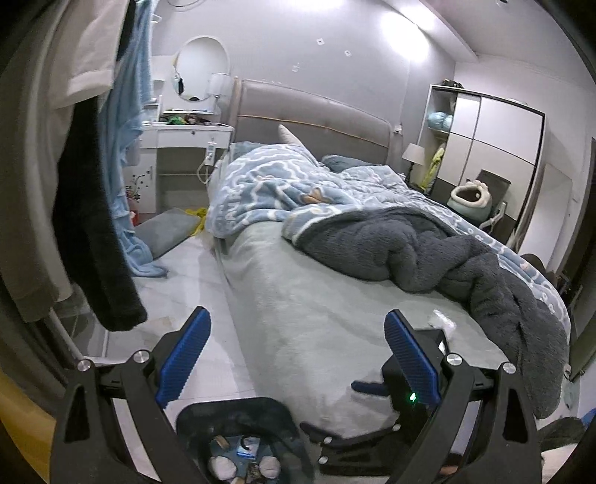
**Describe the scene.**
A bedroom with a large unmade bed covered by rumpled bedding. Clothes hang on the left, a vanity with a mirror stands at the back, and a white wardrobe is on the right. Black gripper parts with blue pads appear in the foreground, near a dark bin.

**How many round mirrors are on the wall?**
One

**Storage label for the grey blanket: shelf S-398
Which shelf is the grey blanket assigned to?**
S-398

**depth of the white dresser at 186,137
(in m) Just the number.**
1.18

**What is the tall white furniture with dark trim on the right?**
A wardrobe

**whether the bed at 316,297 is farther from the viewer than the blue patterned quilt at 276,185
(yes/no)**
no

